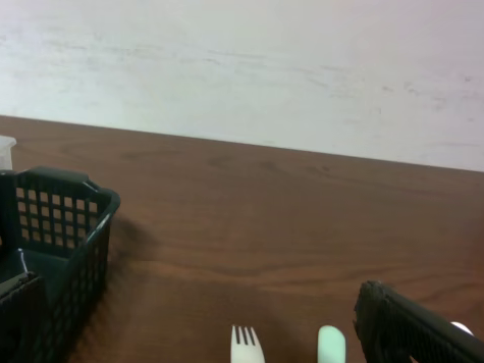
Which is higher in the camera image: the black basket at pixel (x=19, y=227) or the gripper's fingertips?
The black basket at pixel (x=19, y=227)
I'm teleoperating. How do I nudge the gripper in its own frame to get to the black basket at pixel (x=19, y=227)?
Left 17.7 centimeters, down 10.4 centimeters and forward 20.3 centimeters
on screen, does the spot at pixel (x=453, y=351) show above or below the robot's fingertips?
Below
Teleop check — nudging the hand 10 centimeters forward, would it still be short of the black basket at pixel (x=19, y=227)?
Yes
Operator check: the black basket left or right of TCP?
Left
